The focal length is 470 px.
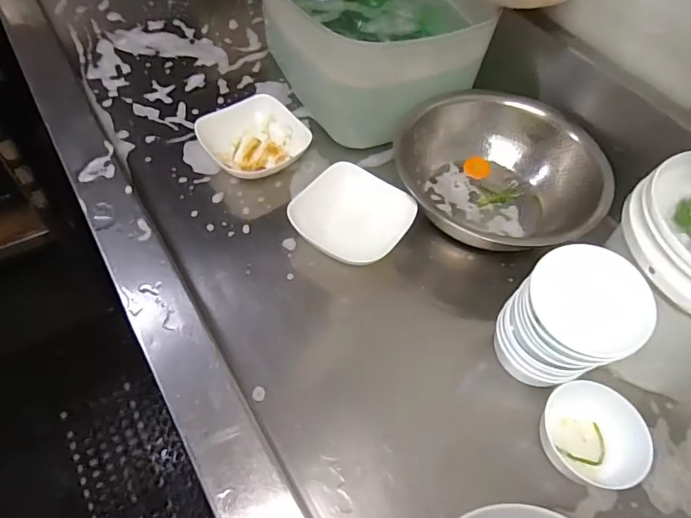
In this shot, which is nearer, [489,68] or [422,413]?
[422,413]

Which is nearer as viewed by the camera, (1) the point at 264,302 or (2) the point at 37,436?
(1) the point at 264,302

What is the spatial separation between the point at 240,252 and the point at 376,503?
13.93 inches

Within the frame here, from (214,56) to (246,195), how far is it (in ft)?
1.135

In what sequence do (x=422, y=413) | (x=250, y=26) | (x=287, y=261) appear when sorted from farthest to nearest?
(x=250, y=26) > (x=287, y=261) > (x=422, y=413)

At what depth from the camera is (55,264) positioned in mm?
1418

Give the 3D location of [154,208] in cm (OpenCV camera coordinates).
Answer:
(-26.8, -7.1, 66.3)

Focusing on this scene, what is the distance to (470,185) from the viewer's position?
29.13 inches

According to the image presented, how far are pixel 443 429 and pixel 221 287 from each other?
33.0cm

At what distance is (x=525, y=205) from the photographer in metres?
0.715

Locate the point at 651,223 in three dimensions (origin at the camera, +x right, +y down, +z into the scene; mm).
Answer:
(302, -35, 464)

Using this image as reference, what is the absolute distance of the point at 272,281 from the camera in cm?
63.1

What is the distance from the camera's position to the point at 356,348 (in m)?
0.613

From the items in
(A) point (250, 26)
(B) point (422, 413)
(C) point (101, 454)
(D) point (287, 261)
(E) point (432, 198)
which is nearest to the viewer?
(B) point (422, 413)

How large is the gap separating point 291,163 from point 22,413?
1220mm

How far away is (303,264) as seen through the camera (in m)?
0.645

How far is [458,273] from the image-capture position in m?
0.668

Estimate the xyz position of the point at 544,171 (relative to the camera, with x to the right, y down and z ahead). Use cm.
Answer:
(29.2, -12.8, 69.2)

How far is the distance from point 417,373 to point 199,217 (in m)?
0.369

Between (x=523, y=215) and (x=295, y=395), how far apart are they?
42.3 cm

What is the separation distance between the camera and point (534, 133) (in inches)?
28.92

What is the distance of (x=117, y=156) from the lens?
701mm
